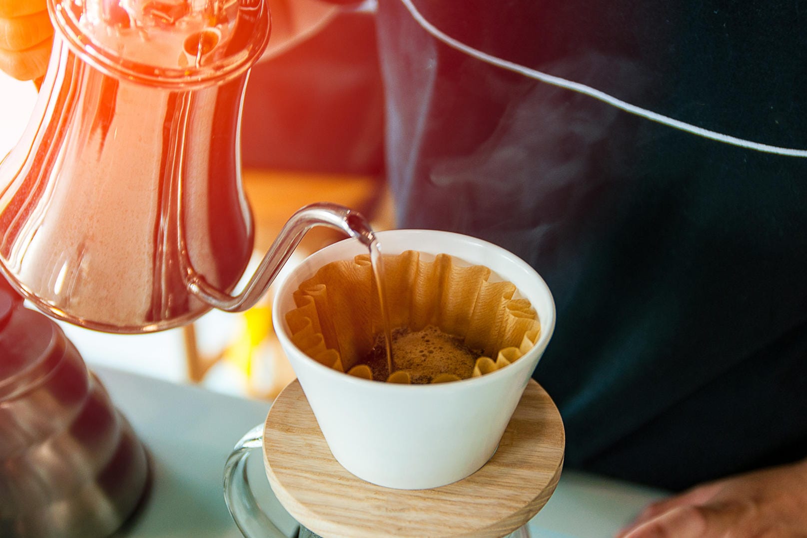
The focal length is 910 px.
The white ceramic rim at (417, 387) has a depth from the camera of 12.6 inches.
The estimated length of the wavy paper coffee filter is 4.1 inches.
The distance of the wavy paper coffee filter at (411, 305) from the white ceramic rim at (417, 387) is about 3.5 inches.
